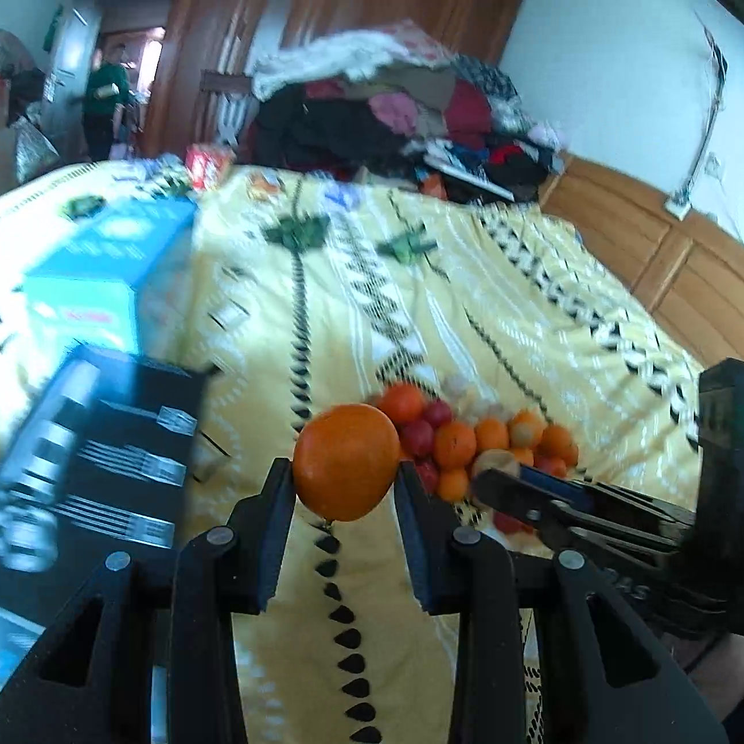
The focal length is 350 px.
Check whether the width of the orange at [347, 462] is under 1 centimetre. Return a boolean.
false

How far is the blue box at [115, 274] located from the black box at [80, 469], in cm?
around 10.2 centimetres

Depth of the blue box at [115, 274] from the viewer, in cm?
around 15.0 centimetres

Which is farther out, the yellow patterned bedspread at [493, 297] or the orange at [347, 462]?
the yellow patterned bedspread

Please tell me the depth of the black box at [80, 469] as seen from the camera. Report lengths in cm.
around 10.8 centimetres

